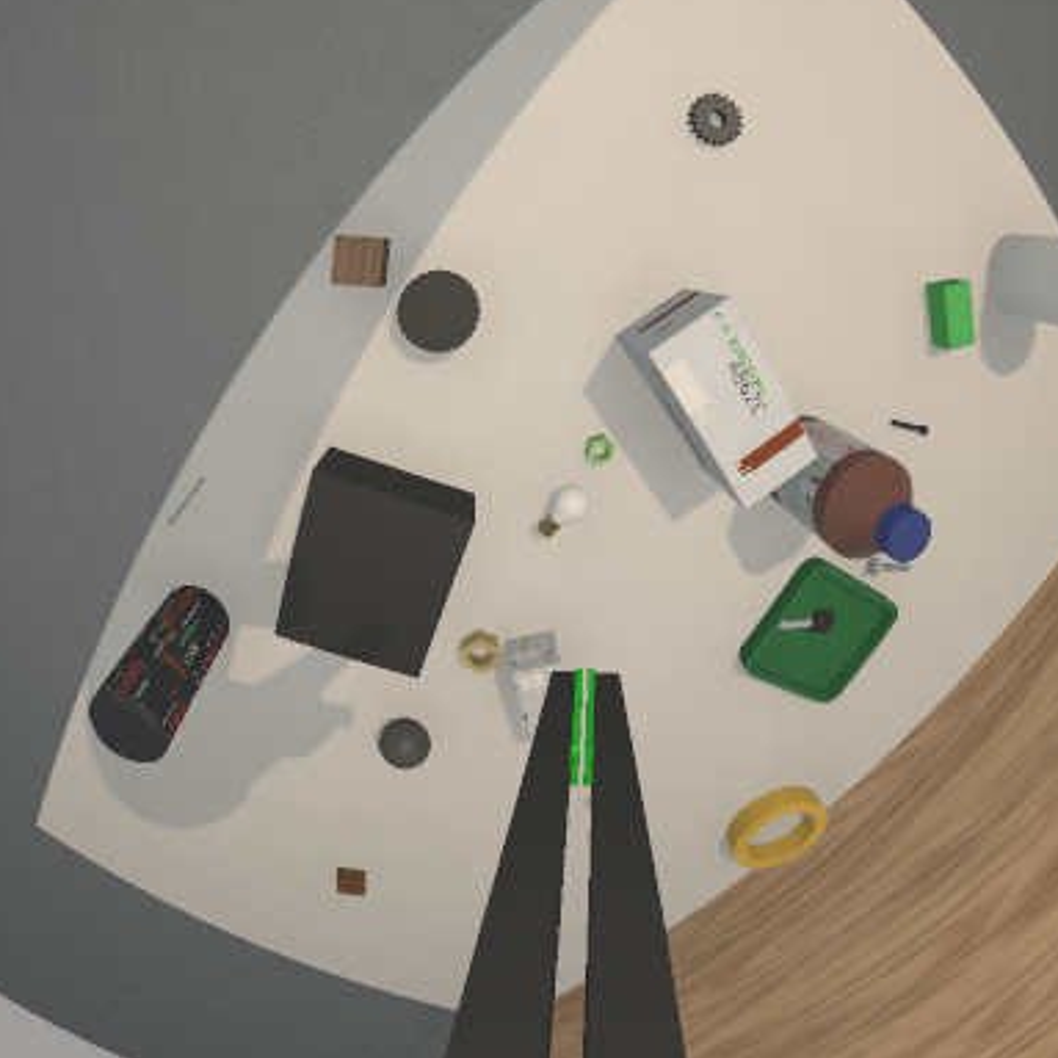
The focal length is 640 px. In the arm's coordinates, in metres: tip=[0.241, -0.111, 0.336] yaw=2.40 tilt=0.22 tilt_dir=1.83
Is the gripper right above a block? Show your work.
Block: pixel (360, 261)
Going straight down, the gripper lands at: (507, 394)
Gap right in the image ≈ -0.081 m
Gap up in the image ≈ 0.084 m
Image right, in the arm's axes = (cos(yaw), sin(yaw)) = (cos(2.40), sin(2.40)) = (-0.737, 0.675)
Image up, in the arm's axes = (-sin(yaw), cos(yaw)) = (-0.675, -0.737)
Move = gap right × image right + gap up × image up = -0.081 × (-0.737, 0.675) + 0.084 × (-0.675, -0.737) = (0.003, -0.117) m
Goal = tip + move = (0.241, -0.111) + (0.003, -0.117) = (0.244, -0.228) m
Length of the move = √(0.003² + (-0.117)²) = 0.117 m
Lined up (within 0.02 m)? 0.117 ≥ 0.02, so no
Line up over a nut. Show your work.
Nut: pixel (606, 454)
Going straight down, the gripper lands at: (507, 394)
Gap right in the image ≈ 0.061 m
Gap up in the image ≈ -0.039 m
Image right, in the arm's axes = (cos(yaw), sin(yaw)) = (cos(2.40), sin(2.40)) = (-0.737, 0.675)
Image up, in the arm's axes = (-sin(yaw), cos(yaw)) = (-0.675, -0.737)
Move = gap right × image right + gap up × image up = 0.061 × (-0.737, 0.675) + (-0.039) × (-0.675, -0.737) = (-0.019, 0.070) m
Goal = tip + move = (0.241, -0.111) + (-0.019, 0.070) = (0.222, -0.041) m
Length of the move = √((-0.019)² + 0.070²) = 0.073 m
Lined up already (within 0.02 m)? 0.073 ≥ 0.02, so no
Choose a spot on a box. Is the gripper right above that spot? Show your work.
Box: pixel (719, 393)
Going straight down, the gripper lands at: (507, 394)
Gap right in the image ≈ 0.105 m
Gap up in the image ≈ 0.015 m
Image right, in the arm's axes = (cos(yaw), sin(yaw)) = (cos(2.40), sin(2.40)) = (-0.737, 0.675)
Image up, in the arm's axes = (-sin(yaw), cos(yaw)) = (-0.675, -0.737)
Move = gap right × image right + gap up × image up = 0.105 × (-0.737, 0.675) + 0.015 × (-0.675, -0.737) = (-0.088, 0.060) m
Goal = tip + move = (0.241, -0.111) + (-0.088, 0.060) = (0.153, -0.051) m
Length of the move = √((-0.088)² + 0.060²) = 0.107 m
Lined up (within 0.02 m)? 0.107 ≥ 0.02, so no
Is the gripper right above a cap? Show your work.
Cap: pixel (437, 310)
Going straight down, the gripper lands at: (507, 394)
Gap right in the image ≈ -0.039 m
Gap up in the image ≈ 0.054 m
Image right, in the arm's axes = (cos(yaw), sin(yaw)) = (cos(2.40), sin(2.40)) = (-0.737, 0.675)
Image up, in the arm's axes = (-sin(yaw), cos(yaw)) = (-0.675, -0.737)
Move = gap right × image right + gap up × image up = -0.039 × (-0.737, 0.675) + 0.054 × (-0.675, -0.737) = (-0.008, -0.066) m
Goal = tip + move = (0.241, -0.111) + (-0.008, -0.066) = (0.233, -0.177) m
Length of the move = √((-0.008)² + (-0.066)²) = 0.066 m
Lined up (within 0.02 m)? 0.066 ≥ 0.02, so no
